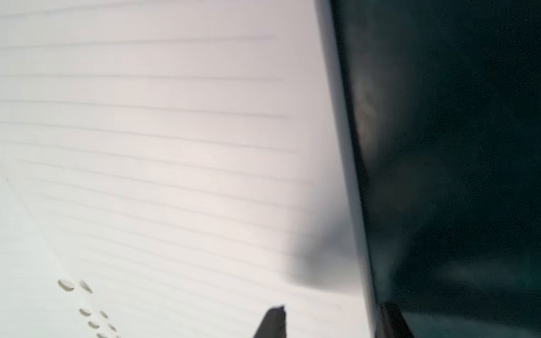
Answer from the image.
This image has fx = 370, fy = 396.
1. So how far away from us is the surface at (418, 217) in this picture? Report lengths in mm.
around 78 millimetres
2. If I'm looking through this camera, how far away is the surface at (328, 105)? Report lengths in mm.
around 71 millimetres
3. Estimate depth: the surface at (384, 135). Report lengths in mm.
around 71 millimetres
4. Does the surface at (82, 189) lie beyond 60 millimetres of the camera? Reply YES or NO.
YES
